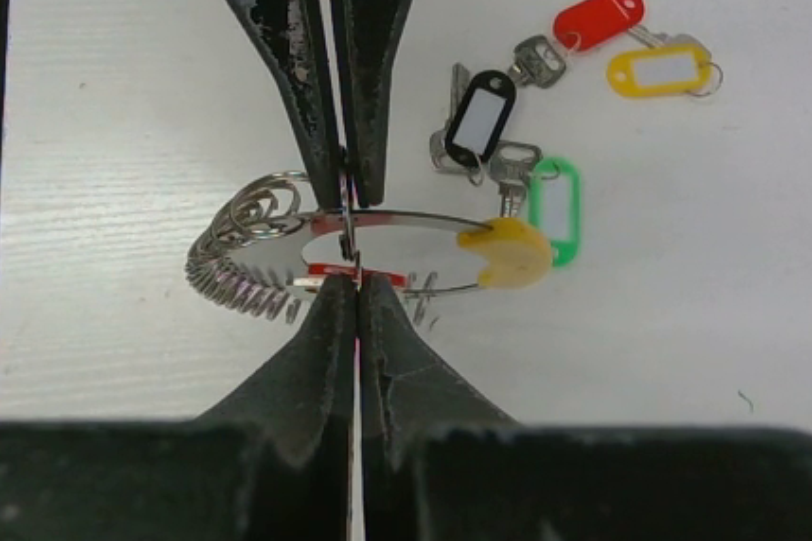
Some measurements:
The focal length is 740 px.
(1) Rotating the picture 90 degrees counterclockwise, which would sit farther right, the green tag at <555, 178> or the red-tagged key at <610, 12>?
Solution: The green tag
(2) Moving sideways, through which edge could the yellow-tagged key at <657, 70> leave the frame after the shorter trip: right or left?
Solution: Right
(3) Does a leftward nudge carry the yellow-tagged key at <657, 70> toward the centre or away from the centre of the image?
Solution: Toward the centre
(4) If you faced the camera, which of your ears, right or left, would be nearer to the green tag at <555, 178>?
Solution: Left
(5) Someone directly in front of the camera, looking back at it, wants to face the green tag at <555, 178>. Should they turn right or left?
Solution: Left
